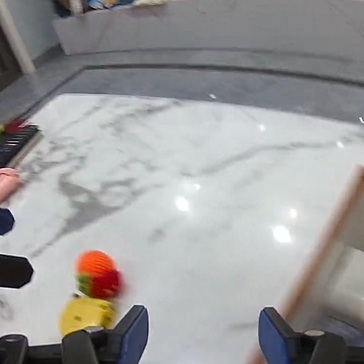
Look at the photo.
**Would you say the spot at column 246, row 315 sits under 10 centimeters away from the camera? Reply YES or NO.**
NO.

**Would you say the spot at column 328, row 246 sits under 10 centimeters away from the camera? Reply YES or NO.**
NO.

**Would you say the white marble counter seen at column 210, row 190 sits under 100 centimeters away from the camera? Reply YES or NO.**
YES.

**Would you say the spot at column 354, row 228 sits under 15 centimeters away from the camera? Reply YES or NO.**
NO.

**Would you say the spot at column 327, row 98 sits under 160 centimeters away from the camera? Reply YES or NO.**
YES.

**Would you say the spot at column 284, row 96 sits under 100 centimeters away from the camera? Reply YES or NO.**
NO.

